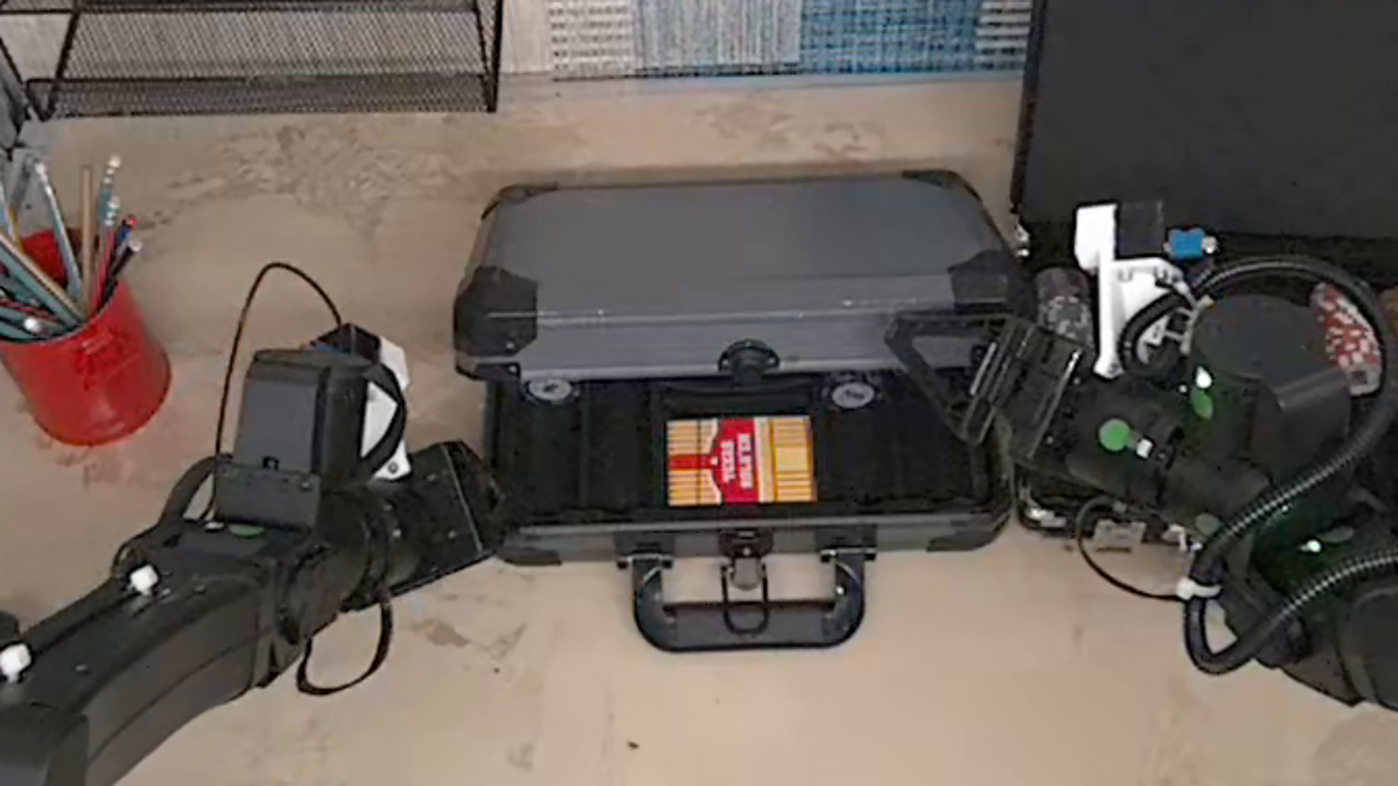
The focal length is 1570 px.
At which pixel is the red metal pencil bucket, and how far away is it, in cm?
(102, 378), 97.9 cm
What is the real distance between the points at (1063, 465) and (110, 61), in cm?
83.1
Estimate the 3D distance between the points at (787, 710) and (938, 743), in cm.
8.9
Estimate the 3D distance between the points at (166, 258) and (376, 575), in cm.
44.6
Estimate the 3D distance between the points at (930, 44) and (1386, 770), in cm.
61.6
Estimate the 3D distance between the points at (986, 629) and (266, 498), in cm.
44.1
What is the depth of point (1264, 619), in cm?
67.5
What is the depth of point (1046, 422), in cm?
76.8
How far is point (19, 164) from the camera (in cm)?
122.2
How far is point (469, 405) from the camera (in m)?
1.007
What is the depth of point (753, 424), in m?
1.005
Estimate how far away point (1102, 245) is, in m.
0.807
